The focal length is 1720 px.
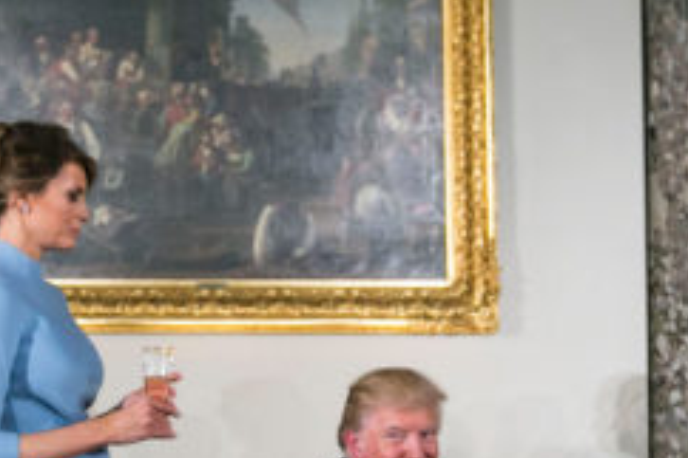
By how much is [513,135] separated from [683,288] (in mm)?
799

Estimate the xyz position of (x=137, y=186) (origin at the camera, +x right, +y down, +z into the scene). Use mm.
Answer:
(-720, -149, 5989)

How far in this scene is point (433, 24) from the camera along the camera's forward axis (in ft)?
20.1

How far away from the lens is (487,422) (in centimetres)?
599

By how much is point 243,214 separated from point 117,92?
0.62 m

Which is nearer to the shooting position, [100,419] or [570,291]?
[100,419]

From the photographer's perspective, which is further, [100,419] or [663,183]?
[663,183]

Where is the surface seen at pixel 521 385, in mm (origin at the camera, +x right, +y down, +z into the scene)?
(616, 543, 6011)

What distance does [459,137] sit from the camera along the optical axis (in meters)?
6.06

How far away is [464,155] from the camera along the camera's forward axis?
19.9ft

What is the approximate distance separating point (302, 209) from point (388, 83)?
54 centimetres

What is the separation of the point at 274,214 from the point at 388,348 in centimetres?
61

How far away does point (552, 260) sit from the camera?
19.9 feet

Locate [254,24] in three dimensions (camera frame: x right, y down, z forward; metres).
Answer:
(-0.32, -0.73, 6.10)

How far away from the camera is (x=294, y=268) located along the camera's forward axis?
19.7 feet

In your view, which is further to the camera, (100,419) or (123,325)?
(123,325)

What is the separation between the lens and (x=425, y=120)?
6.10m

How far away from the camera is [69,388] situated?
3622 mm

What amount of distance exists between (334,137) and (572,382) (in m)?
1.19

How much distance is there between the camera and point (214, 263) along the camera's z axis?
19.6ft

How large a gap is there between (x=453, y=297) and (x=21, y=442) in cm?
277
